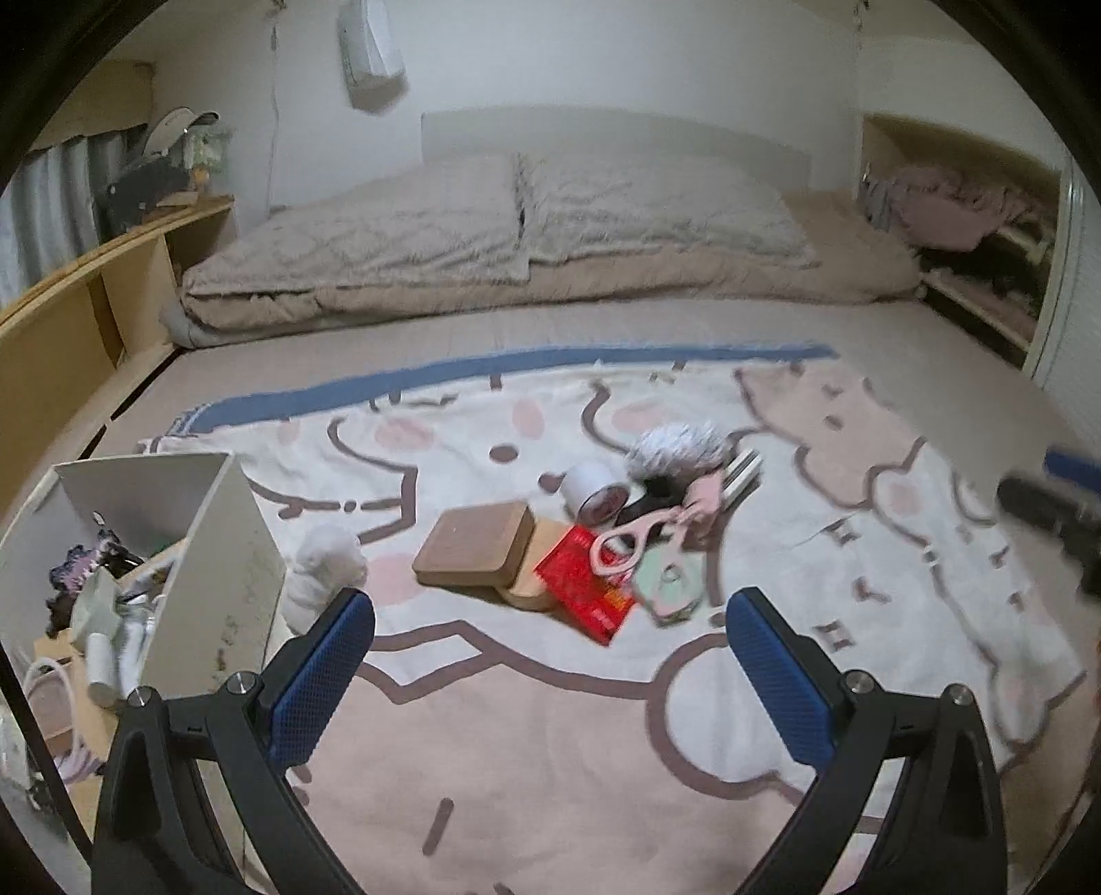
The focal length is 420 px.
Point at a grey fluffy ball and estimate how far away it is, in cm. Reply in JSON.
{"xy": [678, 448], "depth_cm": 30.0}
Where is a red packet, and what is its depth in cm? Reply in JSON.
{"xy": [585, 586], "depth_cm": 24.6}
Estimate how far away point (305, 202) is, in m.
0.808
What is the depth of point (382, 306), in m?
0.653
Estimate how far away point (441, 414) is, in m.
0.397
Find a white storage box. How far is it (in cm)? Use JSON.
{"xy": [207, 551], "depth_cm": 17.5}
